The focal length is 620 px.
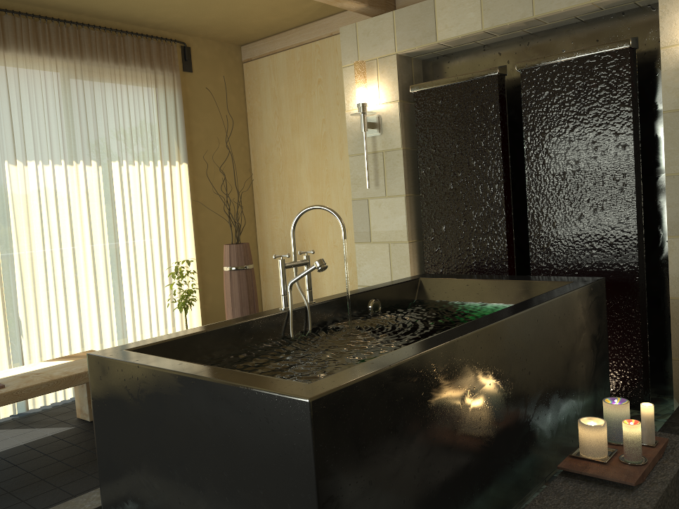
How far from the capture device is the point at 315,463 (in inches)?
58.5

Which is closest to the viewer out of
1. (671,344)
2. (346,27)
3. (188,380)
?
(188,380)

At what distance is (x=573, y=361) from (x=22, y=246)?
3.35 metres

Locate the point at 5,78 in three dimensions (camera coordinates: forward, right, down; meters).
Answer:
(3.93, -2.11, -1.12)

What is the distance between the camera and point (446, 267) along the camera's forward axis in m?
3.98

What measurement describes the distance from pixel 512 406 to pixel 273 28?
379 cm

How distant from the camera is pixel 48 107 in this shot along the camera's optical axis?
13.6ft

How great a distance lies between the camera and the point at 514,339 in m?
2.31

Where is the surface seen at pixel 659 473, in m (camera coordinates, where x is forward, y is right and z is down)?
(2.16, 1.10, 0.75)

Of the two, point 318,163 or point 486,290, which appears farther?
point 318,163

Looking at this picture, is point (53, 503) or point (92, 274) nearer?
point (53, 503)

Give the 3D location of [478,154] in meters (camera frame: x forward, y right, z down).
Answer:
(3.75, 0.84, -0.61)

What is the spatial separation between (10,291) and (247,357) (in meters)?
2.32

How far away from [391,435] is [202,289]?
3650 millimetres

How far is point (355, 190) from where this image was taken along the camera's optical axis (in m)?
4.37

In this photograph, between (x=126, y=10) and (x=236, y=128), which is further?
(x=236, y=128)

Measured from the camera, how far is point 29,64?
4.04 metres

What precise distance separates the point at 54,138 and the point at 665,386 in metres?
4.08

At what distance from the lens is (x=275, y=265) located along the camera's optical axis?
5466 millimetres

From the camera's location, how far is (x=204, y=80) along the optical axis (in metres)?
5.15

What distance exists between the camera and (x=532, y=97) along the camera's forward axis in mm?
3497

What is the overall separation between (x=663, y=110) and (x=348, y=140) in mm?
2016

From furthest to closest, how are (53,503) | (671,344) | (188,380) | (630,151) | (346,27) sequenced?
(346,27) > (671,344) > (630,151) > (53,503) > (188,380)
